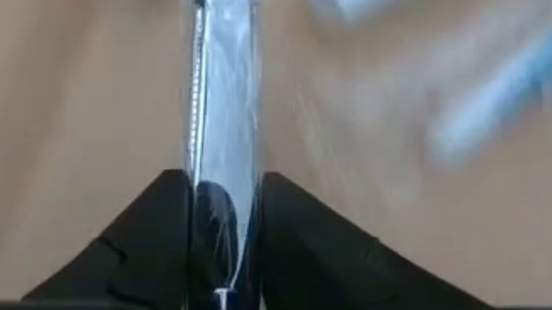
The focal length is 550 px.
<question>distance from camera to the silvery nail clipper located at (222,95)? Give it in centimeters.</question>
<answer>9.4 cm.</answer>
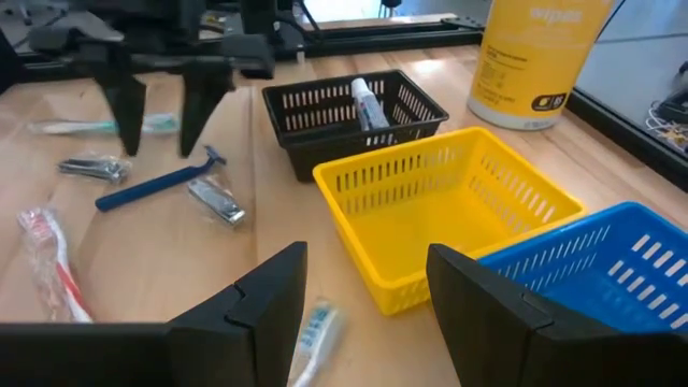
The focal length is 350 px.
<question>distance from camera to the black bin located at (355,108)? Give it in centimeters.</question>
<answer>36.2 cm.</answer>
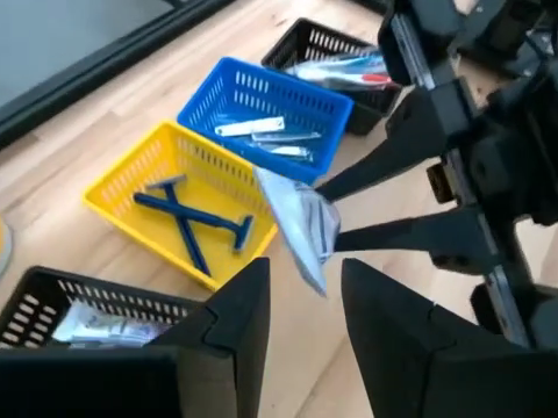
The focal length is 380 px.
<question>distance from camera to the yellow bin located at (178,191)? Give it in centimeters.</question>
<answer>38.0 cm.</answer>
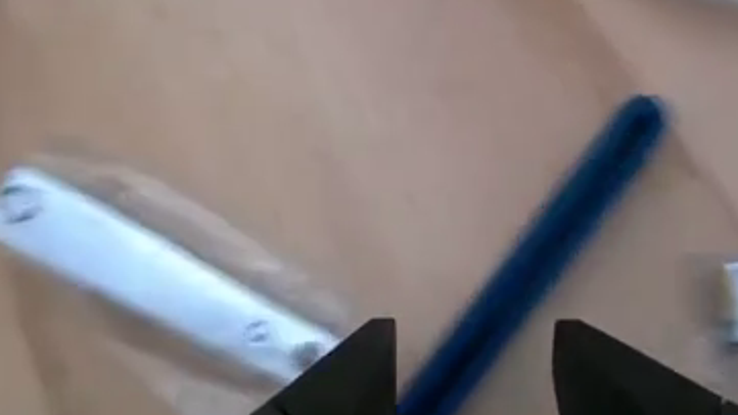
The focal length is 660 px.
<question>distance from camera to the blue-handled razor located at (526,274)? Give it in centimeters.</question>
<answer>12.3 cm.</answer>
